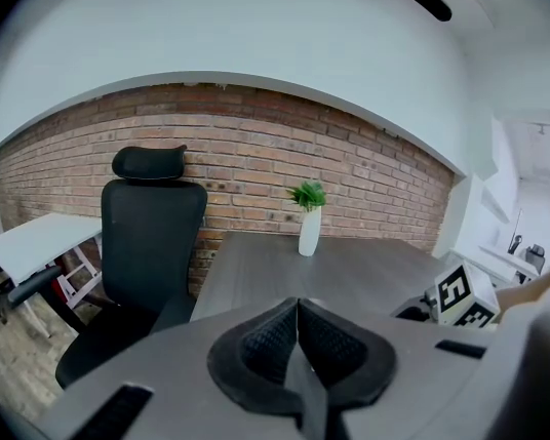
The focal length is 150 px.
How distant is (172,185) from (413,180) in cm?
140.3

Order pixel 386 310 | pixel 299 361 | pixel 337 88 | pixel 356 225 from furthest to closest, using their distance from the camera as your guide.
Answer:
pixel 356 225, pixel 337 88, pixel 386 310, pixel 299 361

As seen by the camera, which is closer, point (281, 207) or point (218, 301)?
point (218, 301)

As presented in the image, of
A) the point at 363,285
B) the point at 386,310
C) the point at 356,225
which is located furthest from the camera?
the point at 356,225

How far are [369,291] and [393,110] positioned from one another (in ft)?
2.825

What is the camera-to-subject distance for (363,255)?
637 millimetres

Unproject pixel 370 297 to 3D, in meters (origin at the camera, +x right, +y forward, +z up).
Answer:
(0.275, 0.371, -0.231)

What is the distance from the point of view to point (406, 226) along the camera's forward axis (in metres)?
0.914

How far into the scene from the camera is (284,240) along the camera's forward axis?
2.383 ft

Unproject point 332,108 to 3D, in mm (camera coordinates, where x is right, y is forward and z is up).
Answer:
(280, 656, 577)

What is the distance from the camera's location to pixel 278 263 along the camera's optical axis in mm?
534

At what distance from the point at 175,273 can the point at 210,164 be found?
0.486m

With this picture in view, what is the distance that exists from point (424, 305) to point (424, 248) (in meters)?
1.389

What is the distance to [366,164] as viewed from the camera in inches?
29.86

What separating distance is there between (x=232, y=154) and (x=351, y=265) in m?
0.705

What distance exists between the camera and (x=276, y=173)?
72.5 centimetres

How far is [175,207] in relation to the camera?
0.570m

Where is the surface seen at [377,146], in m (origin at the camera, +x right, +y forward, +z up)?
(0.580, 0.734, 0.437)

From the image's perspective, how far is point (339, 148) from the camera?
0.719m

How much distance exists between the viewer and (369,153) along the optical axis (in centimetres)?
74.1

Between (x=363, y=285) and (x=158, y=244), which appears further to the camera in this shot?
(x=158, y=244)

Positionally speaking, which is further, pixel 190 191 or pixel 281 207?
pixel 281 207

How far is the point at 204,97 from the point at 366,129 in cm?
84.6
